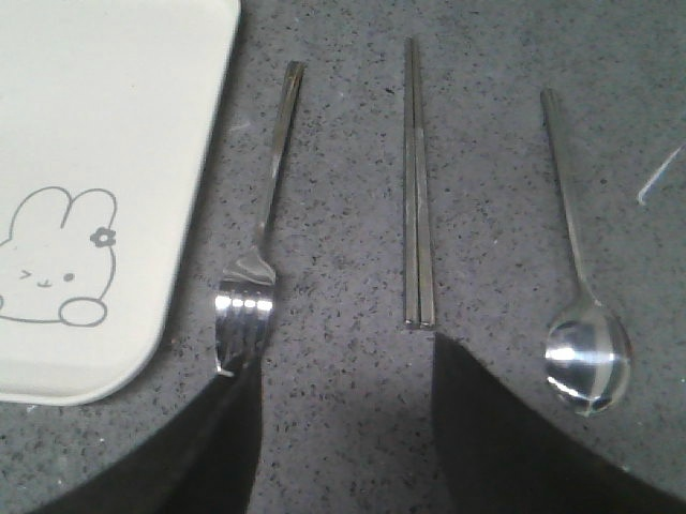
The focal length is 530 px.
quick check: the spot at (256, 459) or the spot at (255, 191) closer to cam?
The spot at (256, 459).
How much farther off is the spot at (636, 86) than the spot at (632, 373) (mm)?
82 mm.
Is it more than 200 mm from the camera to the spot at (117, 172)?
Yes.
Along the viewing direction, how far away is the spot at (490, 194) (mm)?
272 mm.
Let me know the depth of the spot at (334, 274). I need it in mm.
249 mm.
